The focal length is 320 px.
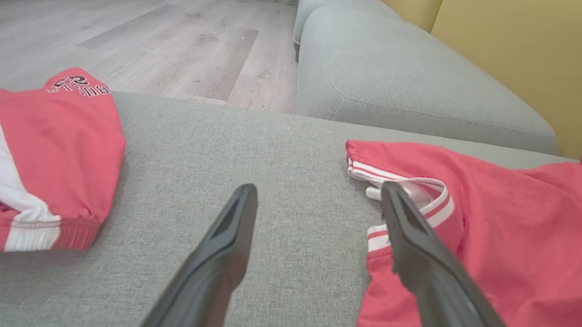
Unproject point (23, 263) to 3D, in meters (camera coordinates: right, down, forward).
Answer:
(-0.159, 0.059, 0.195)

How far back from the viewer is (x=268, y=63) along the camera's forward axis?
5.688ft

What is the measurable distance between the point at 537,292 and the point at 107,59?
163.6 centimetres

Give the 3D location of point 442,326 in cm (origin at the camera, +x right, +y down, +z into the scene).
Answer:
(3.0, 3.2, 5.9)

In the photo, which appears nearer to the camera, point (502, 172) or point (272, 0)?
point (502, 172)

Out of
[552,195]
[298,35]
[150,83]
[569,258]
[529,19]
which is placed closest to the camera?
[569,258]

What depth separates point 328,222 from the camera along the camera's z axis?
25.0cm

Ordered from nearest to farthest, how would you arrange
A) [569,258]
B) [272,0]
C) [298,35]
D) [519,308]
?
1. [519,308]
2. [569,258]
3. [298,35]
4. [272,0]

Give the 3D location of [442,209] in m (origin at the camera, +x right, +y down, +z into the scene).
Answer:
(0.102, 0.031, 0.206)

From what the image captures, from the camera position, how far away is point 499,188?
0.275 meters

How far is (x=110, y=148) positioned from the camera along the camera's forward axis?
262 millimetres

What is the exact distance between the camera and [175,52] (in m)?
1.621

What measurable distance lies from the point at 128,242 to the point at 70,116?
148 millimetres

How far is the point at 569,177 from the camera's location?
317 millimetres

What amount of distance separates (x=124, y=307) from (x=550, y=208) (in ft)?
1.126

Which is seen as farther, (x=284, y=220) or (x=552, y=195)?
(x=552, y=195)

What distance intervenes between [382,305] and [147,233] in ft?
0.527

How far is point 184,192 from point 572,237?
1.089 feet

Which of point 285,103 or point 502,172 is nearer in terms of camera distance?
point 502,172

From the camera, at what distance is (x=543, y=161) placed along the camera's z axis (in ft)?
1.396

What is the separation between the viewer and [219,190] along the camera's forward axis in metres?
0.267

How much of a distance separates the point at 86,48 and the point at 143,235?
1592mm

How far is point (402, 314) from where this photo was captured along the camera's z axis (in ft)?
0.597
